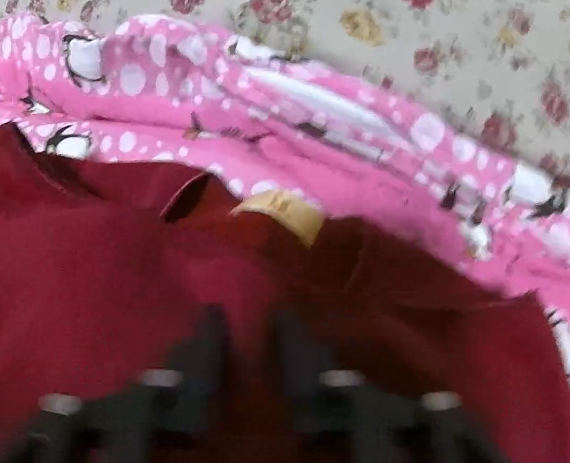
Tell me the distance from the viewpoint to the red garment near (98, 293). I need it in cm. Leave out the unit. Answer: 10.7
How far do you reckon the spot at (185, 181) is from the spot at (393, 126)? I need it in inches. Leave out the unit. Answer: 4.6
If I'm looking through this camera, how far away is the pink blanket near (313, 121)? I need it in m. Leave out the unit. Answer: 0.169
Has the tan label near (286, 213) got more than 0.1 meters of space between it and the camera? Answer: yep
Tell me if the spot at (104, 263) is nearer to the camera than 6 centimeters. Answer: nope
